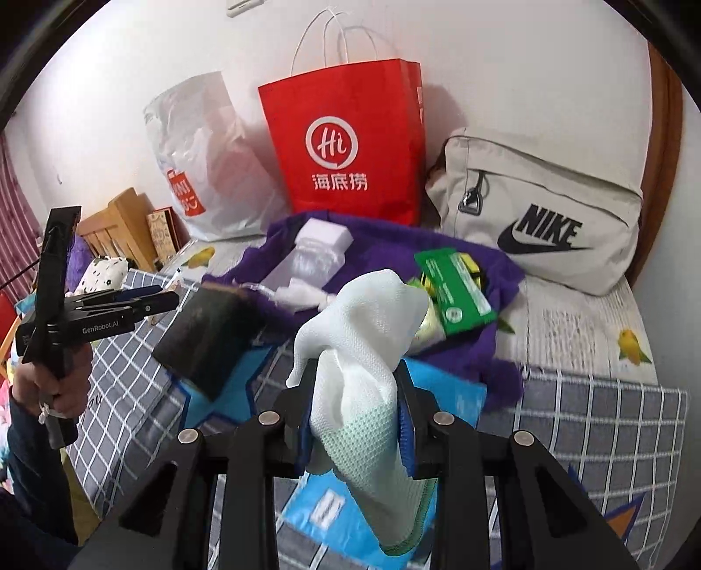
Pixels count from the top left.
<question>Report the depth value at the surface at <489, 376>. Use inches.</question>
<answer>8.3in</answer>
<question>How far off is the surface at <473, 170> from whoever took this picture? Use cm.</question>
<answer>31.1cm</answer>
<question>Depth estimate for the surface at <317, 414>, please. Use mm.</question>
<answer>85mm</answer>
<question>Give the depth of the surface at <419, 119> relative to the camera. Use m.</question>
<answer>0.329m</answer>
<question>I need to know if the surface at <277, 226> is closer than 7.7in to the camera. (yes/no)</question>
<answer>no</answer>
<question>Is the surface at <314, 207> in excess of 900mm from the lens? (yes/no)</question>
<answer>no</answer>
